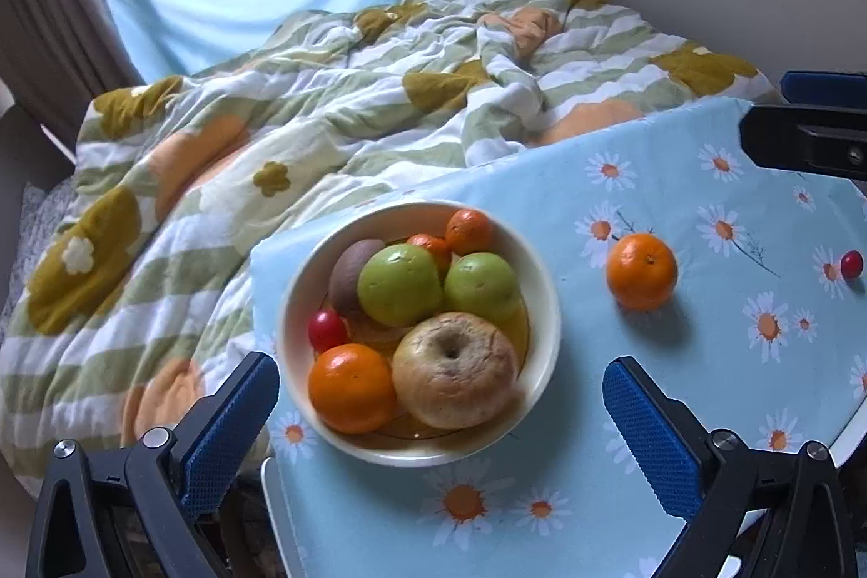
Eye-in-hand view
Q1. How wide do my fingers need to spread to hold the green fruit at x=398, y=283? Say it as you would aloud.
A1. five centimetres

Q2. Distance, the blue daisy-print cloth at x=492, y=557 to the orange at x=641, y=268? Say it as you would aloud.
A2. twenty-two centimetres

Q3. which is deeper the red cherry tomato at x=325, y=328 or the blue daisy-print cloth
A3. the red cherry tomato

